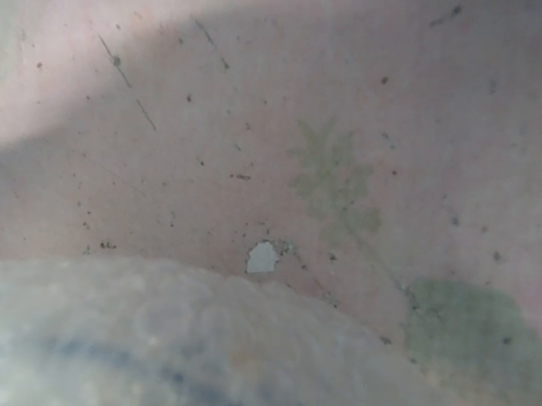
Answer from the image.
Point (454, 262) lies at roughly 89 mm from the camera.
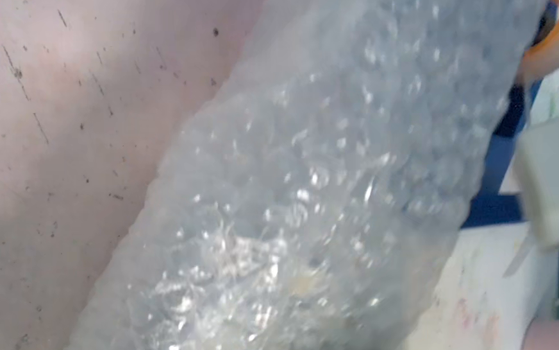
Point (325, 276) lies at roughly 135 mm from the camera.
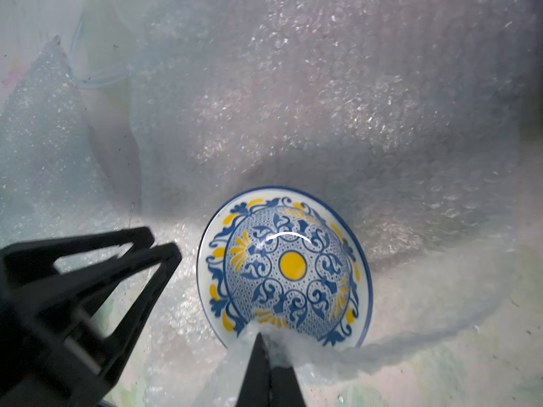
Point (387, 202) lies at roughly 176 mm from the camera.
